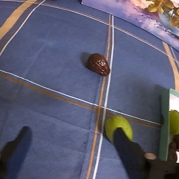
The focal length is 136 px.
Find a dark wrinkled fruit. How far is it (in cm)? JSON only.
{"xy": [99, 64], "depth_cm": 21.5}
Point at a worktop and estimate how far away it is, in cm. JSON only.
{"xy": [24, 60], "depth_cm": 21.6}
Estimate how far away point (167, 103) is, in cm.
21.3
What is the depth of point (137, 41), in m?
0.30
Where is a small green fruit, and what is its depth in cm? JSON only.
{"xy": [117, 121], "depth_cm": 17.2}
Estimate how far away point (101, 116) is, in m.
0.20
